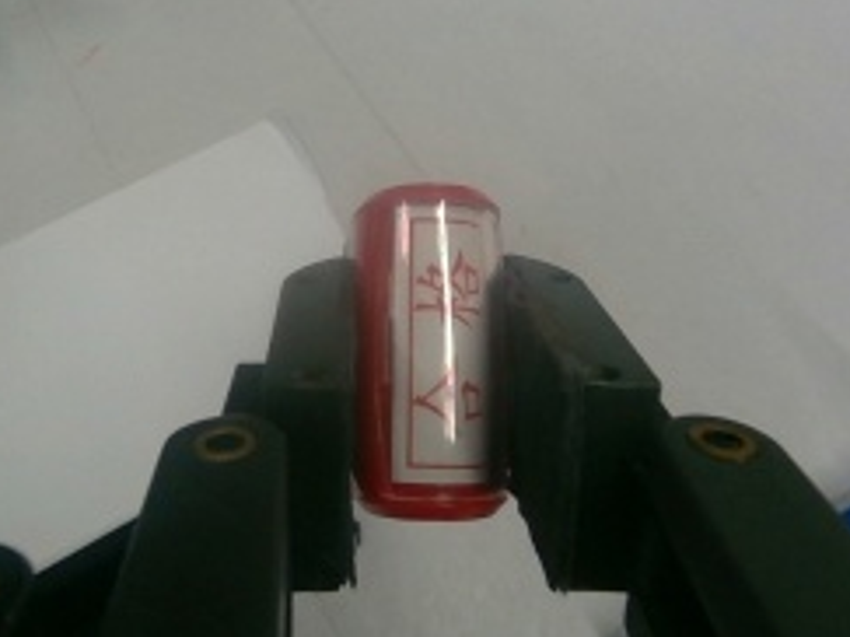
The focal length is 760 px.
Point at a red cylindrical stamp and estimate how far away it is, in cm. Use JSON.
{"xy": [428, 477], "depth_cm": 9.3}
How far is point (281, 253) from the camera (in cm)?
24.6
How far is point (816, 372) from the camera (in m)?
0.214
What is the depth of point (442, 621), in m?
0.191
